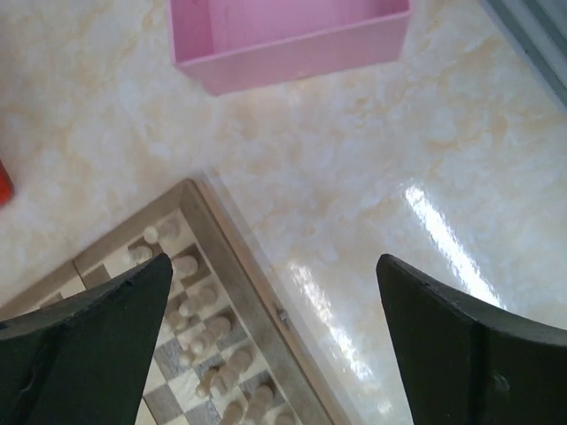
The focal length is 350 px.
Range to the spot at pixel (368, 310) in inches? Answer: 11.6 in
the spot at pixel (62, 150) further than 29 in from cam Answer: no
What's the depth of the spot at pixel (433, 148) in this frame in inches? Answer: 11.1 in
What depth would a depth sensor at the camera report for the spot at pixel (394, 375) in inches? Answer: 11.4 in
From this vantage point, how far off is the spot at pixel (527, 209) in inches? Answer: 10.5 in
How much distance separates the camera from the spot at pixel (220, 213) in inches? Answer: 12.3 in
